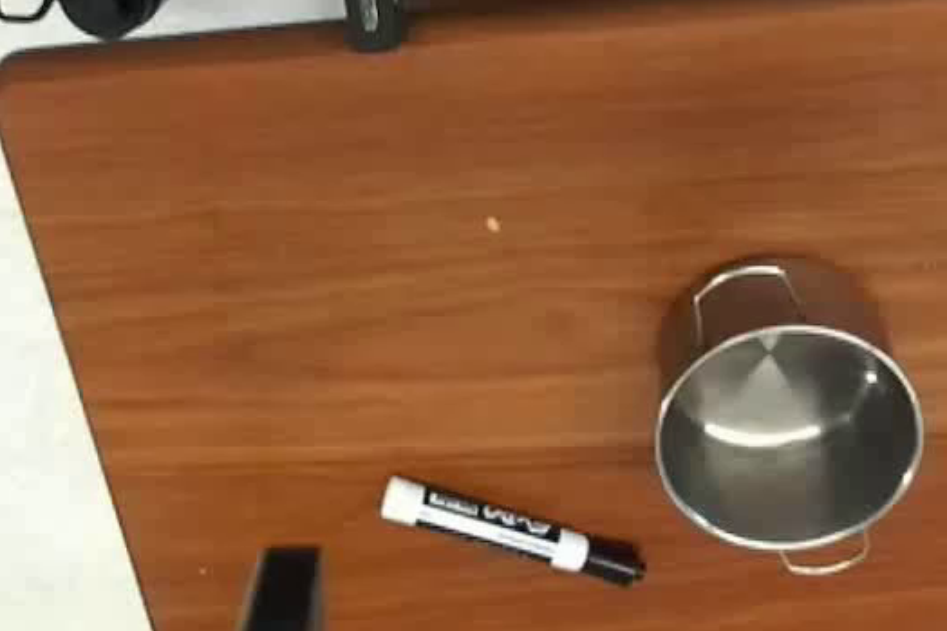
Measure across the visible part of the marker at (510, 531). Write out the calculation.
Physical size ≈ 12.2 cm
Edge pixels: (381, 495), (644, 570)
Apparent size = √((644 - 381)² + (570 - 495)²) = 273 px
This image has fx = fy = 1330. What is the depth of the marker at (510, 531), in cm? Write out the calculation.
Distance from the camera = focal length · physical size / apparent size = 1330 · 12.2 / 273 = 59.4 cm
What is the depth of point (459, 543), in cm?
61.6
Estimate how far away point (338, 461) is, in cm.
59.6
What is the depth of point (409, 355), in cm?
56.0
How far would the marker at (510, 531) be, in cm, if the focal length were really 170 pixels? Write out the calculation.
Distance from the camera = focal length · physical size / apparent size = 170 · 12.2 / 273 = 7.6 cm
